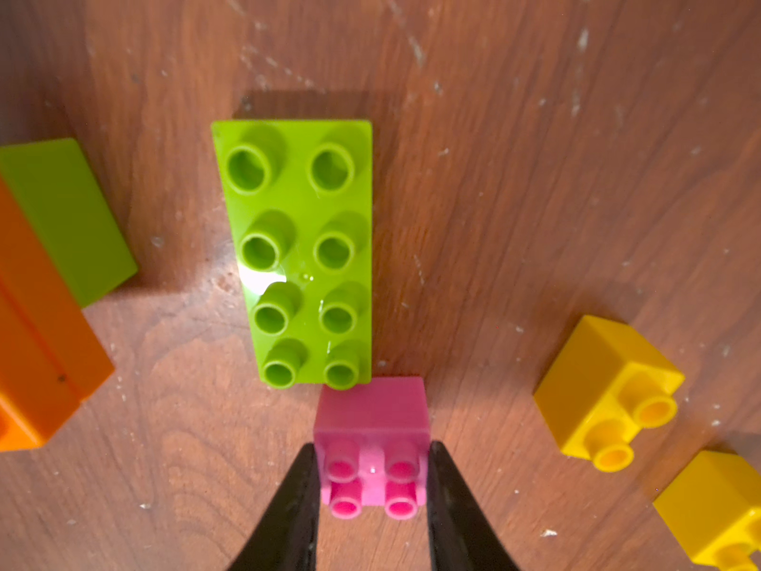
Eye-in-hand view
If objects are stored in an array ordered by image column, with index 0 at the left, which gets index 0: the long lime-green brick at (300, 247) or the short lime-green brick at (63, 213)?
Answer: The short lime-green brick.
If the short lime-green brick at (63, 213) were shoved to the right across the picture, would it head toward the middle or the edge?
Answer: The middle.
